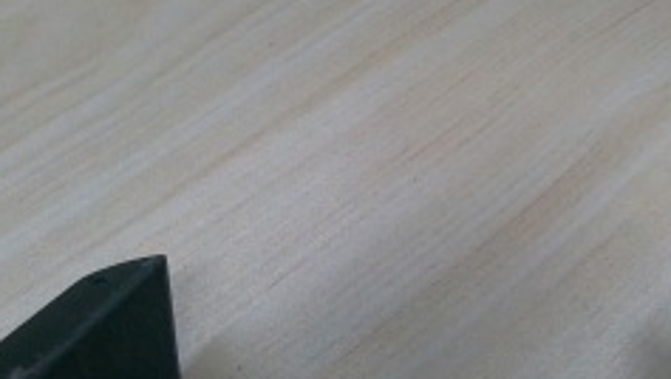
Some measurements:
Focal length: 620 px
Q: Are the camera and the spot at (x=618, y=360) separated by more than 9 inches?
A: no
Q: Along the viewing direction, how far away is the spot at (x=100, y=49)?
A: 5.7 inches.
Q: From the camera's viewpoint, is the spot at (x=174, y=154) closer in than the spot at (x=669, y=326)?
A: no
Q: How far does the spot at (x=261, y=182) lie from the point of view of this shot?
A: About 4.8 inches from the camera.
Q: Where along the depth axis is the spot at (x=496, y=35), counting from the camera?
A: Roughly 5.4 inches from the viewpoint.
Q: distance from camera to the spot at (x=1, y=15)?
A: The camera is 6.0 inches from the spot at (x=1, y=15).
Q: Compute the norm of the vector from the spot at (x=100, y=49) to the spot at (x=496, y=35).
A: roughly 3.5 inches
